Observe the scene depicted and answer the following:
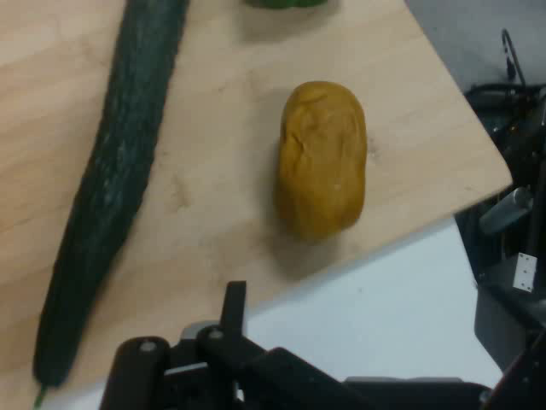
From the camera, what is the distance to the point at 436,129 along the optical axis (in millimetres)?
333

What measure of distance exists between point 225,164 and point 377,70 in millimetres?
121

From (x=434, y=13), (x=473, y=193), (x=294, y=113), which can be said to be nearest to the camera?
(x=294, y=113)

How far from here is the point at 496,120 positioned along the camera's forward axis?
965 mm

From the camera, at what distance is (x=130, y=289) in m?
0.300

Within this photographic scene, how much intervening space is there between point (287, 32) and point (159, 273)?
0.184 metres

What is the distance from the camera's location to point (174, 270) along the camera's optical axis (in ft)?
0.995

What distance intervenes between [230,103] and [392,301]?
161mm

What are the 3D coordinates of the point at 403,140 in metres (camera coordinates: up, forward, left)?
(0.041, 0.331, -0.083)

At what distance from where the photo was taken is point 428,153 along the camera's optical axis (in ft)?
1.077

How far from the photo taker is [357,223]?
312mm

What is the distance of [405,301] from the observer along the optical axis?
11.86 inches

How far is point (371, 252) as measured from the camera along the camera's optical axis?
30.7cm

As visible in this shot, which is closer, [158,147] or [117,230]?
[117,230]

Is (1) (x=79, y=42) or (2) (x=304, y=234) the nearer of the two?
(2) (x=304, y=234)

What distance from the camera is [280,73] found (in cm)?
34.6

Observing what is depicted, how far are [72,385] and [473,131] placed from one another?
28.2 cm

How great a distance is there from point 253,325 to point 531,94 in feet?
2.751

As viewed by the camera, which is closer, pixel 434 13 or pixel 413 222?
pixel 413 222

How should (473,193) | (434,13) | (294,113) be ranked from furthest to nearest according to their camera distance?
(434,13) → (473,193) → (294,113)

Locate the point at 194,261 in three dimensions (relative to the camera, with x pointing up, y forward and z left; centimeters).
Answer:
(-3.4, 30.5, 4.6)

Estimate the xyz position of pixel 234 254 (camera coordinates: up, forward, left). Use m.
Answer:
(-0.030, 0.306, 0.023)

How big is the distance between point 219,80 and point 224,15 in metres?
0.050
